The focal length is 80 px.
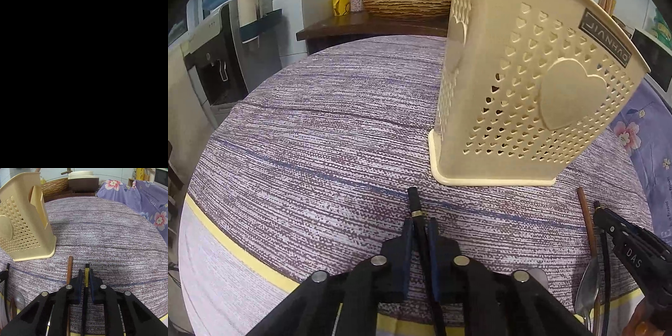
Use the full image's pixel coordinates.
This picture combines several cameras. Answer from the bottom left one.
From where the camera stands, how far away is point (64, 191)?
0.555m

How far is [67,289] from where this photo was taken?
73 mm

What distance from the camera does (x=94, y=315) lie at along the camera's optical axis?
8.9cm

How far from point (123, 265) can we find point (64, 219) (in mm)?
210

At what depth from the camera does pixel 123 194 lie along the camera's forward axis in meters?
0.422

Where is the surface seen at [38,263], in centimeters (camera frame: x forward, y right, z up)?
(14.6, -9.6, -2.5)

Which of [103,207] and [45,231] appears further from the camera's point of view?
[103,207]

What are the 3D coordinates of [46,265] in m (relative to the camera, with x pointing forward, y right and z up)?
(0.143, -0.073, -0.026)

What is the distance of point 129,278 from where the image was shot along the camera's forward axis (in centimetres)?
11.5

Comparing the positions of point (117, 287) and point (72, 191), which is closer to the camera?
point (117, 287)

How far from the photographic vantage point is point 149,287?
0.096 metres

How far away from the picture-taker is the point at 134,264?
0.129 m

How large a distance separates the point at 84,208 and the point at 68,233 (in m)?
0.154

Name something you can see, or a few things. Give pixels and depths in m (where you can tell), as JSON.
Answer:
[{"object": "striped tablecloth", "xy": [104, 232], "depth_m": 0.184}, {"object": "brown pot", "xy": [83, 182]}, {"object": "brown wooden chopstick", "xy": [70, 268], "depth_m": 0.131}, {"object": "metal spoon", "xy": [19, 300]}, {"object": "purple floral cloth", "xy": [162, 213]}, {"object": "cream perforated utensil holder", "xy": [20, 226], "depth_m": 0.082}]

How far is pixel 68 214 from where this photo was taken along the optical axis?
0.251 meters

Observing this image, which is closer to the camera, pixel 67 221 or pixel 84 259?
pixel 84 259

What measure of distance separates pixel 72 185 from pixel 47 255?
1.876 ft

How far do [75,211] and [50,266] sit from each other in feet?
0.712
